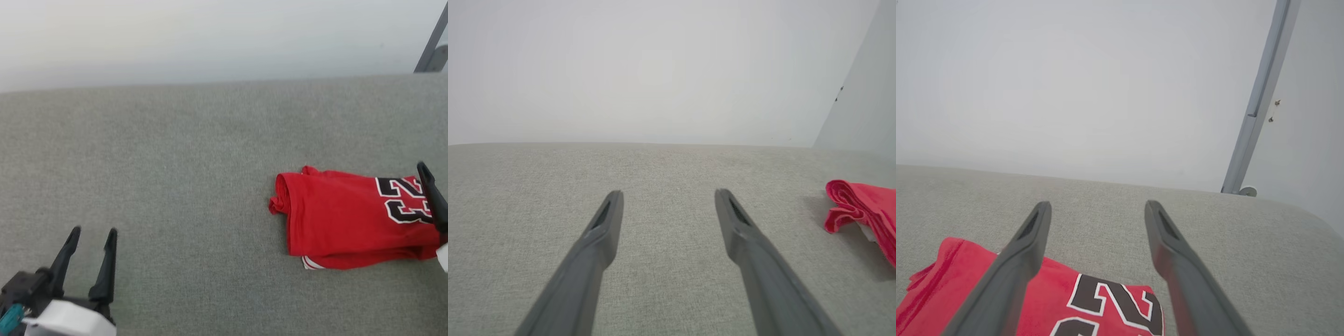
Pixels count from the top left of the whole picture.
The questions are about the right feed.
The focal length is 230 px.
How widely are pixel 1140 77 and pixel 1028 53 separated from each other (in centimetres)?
24.1

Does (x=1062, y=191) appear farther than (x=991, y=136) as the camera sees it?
No

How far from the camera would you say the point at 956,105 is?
0.515 metres

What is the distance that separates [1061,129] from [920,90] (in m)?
0.361

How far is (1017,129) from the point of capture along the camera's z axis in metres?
0.544

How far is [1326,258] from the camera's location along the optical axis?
0.285m

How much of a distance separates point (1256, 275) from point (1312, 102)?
17.34 inches

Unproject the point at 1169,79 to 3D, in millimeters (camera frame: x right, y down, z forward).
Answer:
(100, -179, 480)

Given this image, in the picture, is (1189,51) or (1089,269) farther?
(1189,51)

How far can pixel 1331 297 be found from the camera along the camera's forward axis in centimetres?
24.2

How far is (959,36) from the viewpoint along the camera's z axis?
17.36 inches

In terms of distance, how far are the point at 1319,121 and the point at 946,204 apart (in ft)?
2.450

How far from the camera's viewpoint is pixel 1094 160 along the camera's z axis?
0.583 m

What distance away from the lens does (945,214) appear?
12.24 inches

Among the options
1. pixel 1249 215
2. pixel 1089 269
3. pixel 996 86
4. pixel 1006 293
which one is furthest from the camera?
pixel 996 86

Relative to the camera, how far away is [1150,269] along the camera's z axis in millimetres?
253

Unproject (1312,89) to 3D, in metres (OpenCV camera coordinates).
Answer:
(0.389, -0.159, 0.499)

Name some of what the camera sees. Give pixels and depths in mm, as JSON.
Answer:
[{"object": "jersey", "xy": [934, 304], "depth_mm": 163}]
